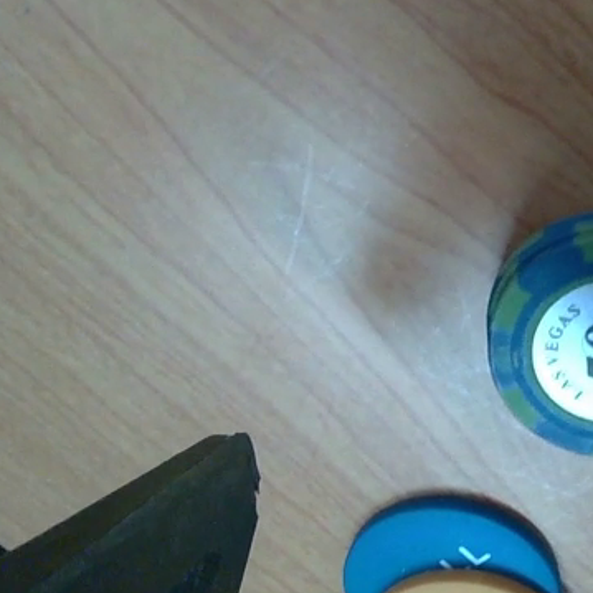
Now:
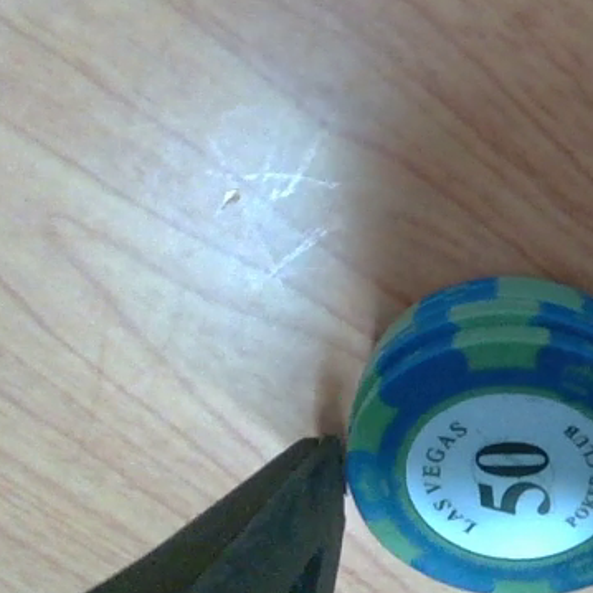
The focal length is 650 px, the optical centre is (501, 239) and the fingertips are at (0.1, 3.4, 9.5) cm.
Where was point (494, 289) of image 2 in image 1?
out of view
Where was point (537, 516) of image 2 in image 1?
out of view
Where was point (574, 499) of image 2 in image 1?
out of view
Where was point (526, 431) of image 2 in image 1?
out of view
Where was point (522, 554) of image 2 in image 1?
out of view
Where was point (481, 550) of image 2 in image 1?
[586, 415]
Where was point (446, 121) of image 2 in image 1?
[578, 91]
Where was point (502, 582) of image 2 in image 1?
out of view
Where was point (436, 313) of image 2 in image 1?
[560, 228]
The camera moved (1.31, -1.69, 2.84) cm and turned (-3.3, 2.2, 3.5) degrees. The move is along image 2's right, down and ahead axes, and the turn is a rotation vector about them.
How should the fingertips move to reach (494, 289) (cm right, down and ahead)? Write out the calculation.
Match in image 1: out of view, so can't triangulate
Depth: about 7.9 cm
Right of the camera = (x - centre x) * depth / focal length = (494 - 501) * 7.9 / 650 = -0.1 cm
Down from the camera = (y - centre y) * depth / focal length = (289 - 239) * 7.9 / 650 = 0.6 cm
From the fingertips = (right, down, depth) - fingertips = (-0.1, 0.6, 7.9) - (0.1, 3.4, 9.5) = (-0.2, -2.8, -1.6) cm
Between the fingers? no
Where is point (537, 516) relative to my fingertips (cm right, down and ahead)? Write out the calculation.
Match in image 1: out of view, so can't triangulate
Depth: about 7.7 cm
Right of the camera = (x - centre x) * depth / focal length = (537 - 501) * 7.7 / 650 = 0.4 cm
Down from the camera = (y - centre y) * depth / focal length = (516 - 239) * 7.7 / 650 = 3.3 cm
From the fingertips = (right, down, depth) - fingertips = (0.4, 3.3, 7.7) - (0.1, 3.4, 9.5) = (0.3, -0.1, -1.8) cm
Between the fingers? yes
